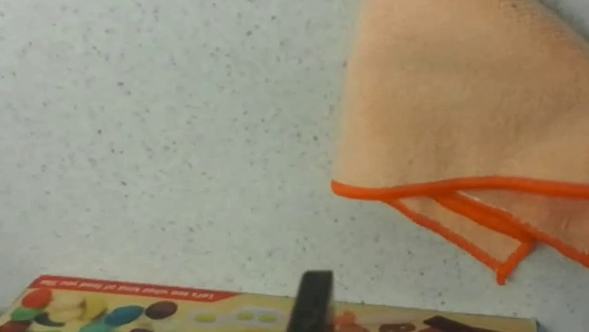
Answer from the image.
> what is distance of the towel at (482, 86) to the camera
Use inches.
10.4 inches
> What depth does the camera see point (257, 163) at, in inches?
13.1 inches
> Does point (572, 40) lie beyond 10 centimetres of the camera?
yes
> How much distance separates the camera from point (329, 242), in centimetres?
34.1 centimetres
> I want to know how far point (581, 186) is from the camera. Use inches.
10.2 inches
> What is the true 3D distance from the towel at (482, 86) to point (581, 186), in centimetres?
5.7 centimetres
